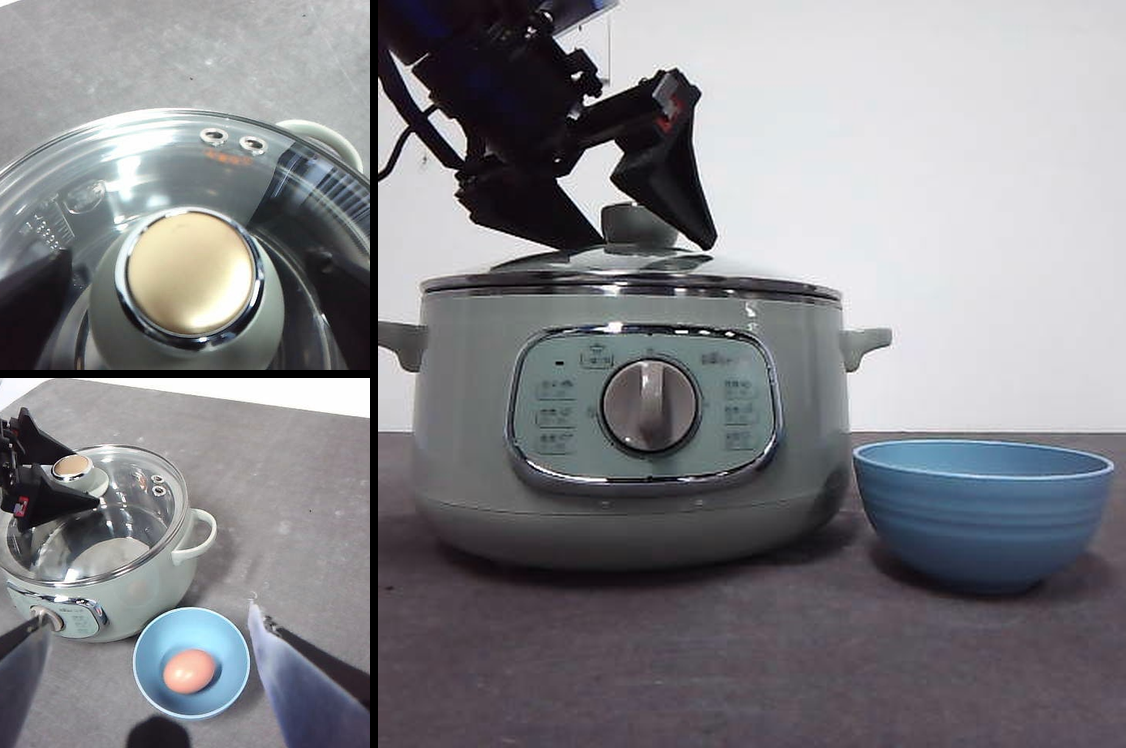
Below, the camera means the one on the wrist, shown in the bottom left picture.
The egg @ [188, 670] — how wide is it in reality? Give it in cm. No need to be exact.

6 cm

